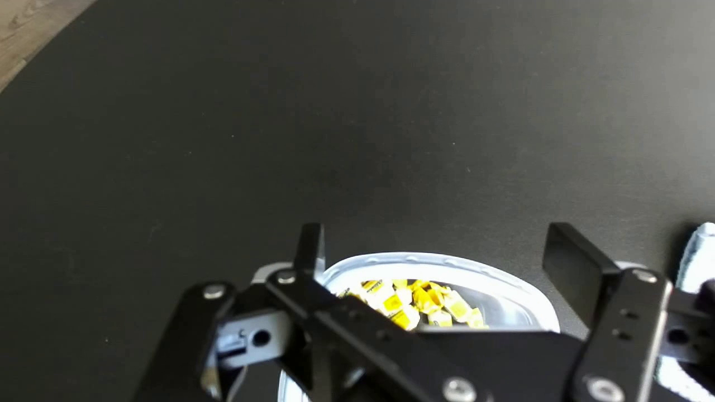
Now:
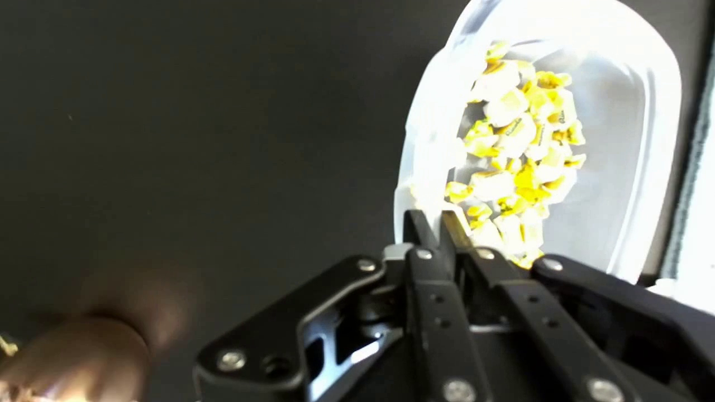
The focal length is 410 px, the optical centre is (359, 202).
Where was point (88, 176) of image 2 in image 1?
[101, 386]
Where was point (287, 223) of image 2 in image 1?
out of view
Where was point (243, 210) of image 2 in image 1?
out of view
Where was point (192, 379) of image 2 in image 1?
on the gripper
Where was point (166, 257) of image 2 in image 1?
out of view
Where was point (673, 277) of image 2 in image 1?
out of view
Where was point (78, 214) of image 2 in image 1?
out of view
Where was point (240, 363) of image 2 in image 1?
on the gripper
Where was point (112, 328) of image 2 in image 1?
out of view
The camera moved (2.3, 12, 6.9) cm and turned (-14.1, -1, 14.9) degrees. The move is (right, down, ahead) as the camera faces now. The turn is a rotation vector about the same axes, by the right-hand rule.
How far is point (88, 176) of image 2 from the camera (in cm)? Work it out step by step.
In image 1: (101, 386)
Lens distortion: small
With the camera's turn undone = (101, 386) rotated by (14.1, 1, -14.9) degrees = (171, 326)
Parallax in y = 326 - 176 = 150 px
Pixels from centre = 326 - 202 = 124 px
Depth = (focal length · move down - pixels from centre · move ahead) / parallax = (410 · 12 - 124 · 6.9) / 150 = (4920 - 855.6) / 150 = 4064.4 / 150 = 27.1 cm
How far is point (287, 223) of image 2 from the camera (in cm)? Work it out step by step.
In image 1: out of view, so can't triangulate
Estimated depth ≈ 29.4 cm
